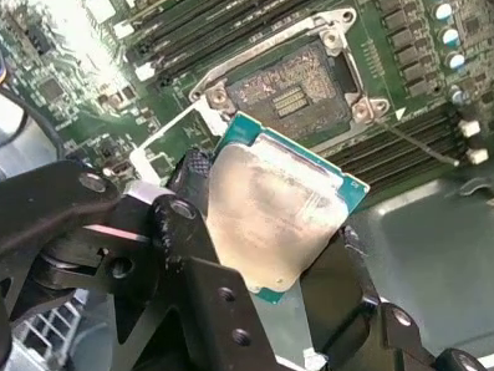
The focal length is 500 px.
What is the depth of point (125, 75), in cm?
28.5
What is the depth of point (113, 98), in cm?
29.1
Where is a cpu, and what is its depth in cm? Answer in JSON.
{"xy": [273, 213], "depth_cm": 14.4}
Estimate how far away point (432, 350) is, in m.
0.228
